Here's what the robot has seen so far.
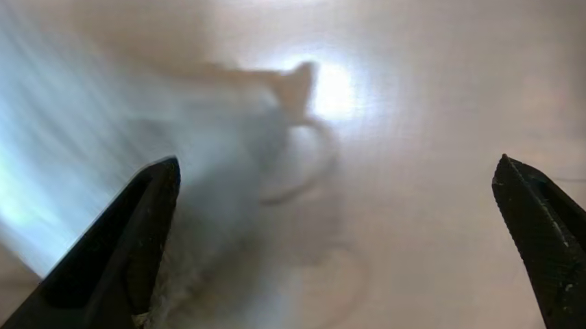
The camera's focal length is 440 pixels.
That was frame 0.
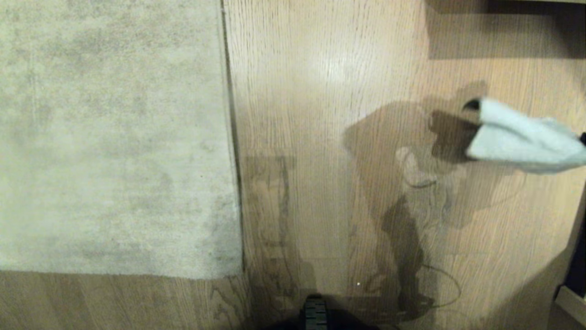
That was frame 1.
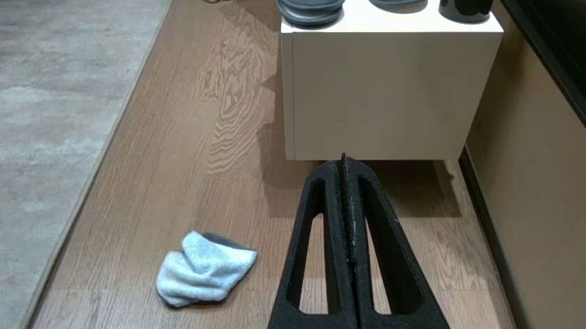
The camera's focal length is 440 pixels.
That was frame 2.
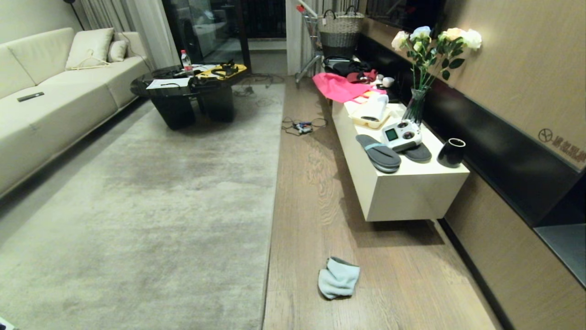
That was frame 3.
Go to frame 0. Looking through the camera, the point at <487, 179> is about 36.8 centimetres away.
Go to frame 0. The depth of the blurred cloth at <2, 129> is 30.0 centimetres.
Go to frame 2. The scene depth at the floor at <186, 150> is 114.1 centimetres.
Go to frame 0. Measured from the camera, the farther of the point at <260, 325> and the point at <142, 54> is the point at <260, 325>.
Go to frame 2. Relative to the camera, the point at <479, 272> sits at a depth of 87.9 centimetres.
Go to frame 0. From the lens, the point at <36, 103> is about 30.0 centimetres away.
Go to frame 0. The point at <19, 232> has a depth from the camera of 31.5 centimetres.
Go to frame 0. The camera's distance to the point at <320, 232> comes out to 35.1 centimetres.
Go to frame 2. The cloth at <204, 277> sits 81.6 centimetres from the camera.
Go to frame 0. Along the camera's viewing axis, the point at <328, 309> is 36.7 centimetres out.
